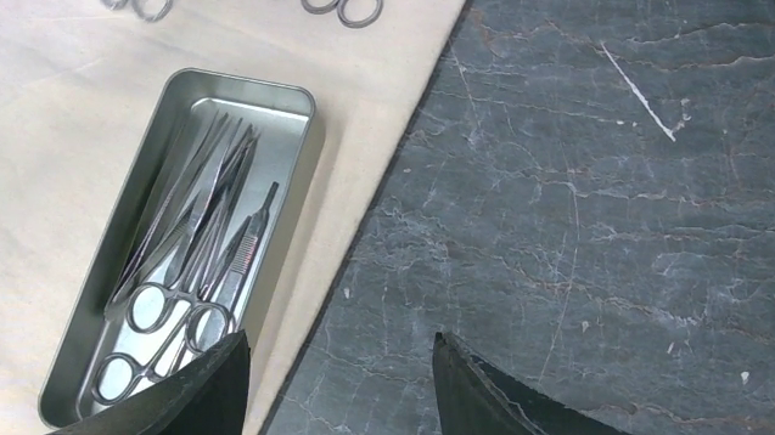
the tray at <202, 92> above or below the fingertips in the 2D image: above
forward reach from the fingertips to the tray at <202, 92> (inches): 8
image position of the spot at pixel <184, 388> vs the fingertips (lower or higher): lower
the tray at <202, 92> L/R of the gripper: left
